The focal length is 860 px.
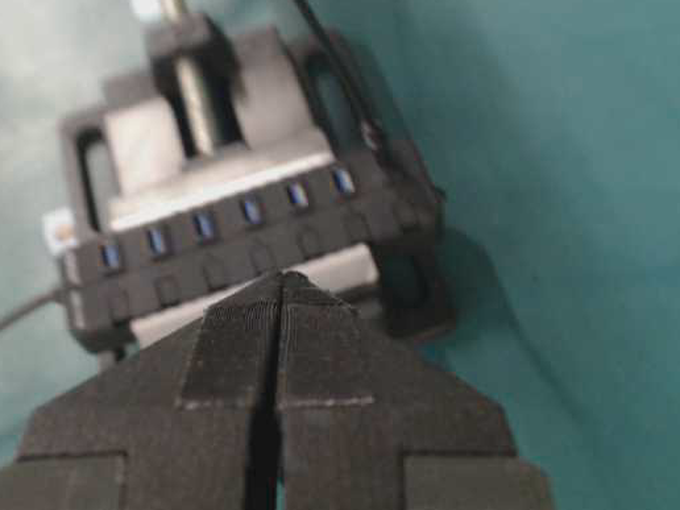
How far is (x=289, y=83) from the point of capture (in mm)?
425

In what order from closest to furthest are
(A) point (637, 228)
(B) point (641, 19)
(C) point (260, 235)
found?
(C) point (260, 235) → (A) point (637, 228) → (B) point (641, 19)

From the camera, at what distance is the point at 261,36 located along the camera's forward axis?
0.446 m

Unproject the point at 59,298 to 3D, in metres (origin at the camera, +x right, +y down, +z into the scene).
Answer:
(-0.119, 0.018, 0.360)

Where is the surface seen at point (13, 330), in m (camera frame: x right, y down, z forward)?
(-0.159, 0.037, 0.412)

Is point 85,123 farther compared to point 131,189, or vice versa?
point 85,123

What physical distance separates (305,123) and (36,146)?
0.157 m

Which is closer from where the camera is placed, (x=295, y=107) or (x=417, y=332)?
(x=417, y=332)

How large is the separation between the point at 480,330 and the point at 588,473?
0.075m

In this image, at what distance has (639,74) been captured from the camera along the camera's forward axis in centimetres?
43.5

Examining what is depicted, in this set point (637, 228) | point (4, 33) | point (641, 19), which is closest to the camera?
point (637, 228)

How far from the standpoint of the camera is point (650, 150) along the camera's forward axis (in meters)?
0.415

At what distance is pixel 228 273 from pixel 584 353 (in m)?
0.157

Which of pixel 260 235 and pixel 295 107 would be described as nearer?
pixel 260 235

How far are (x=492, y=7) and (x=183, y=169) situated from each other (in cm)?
19.7

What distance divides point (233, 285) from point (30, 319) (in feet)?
0.421

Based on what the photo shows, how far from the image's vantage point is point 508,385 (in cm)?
37.0

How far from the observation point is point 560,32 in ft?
1.487

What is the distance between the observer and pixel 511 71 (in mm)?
446

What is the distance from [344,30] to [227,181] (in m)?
0.146

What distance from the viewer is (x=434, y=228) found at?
35.5 cm

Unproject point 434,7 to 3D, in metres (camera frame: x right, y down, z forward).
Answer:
(0.051, -0.135, 0.472)

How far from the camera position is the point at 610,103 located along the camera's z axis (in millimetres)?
430
